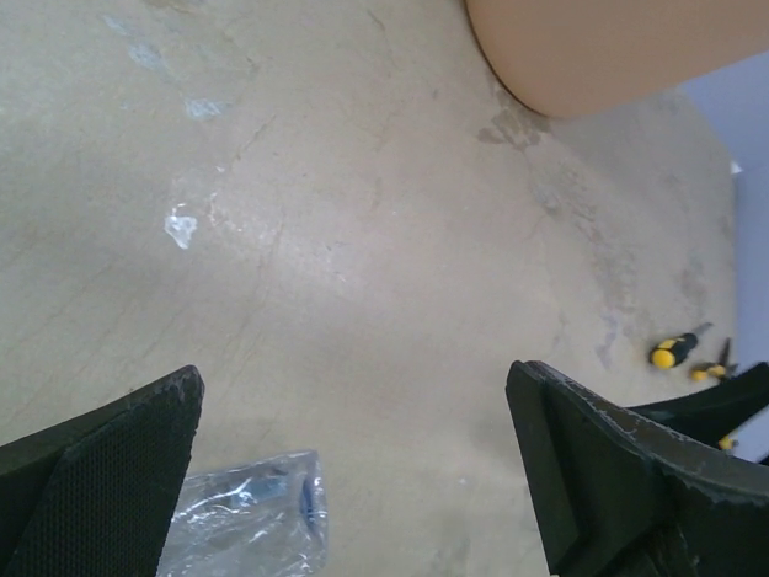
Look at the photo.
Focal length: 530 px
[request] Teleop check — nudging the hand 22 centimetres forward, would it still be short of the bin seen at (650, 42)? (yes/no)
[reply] Yes
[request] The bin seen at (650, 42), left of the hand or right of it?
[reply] right
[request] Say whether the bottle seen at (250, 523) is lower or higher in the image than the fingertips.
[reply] Lower
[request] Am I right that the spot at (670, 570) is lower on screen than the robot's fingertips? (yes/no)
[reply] Yes
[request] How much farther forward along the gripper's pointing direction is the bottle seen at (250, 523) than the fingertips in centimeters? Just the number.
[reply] 0.9
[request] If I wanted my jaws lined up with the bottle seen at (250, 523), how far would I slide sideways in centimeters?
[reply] left 6.5
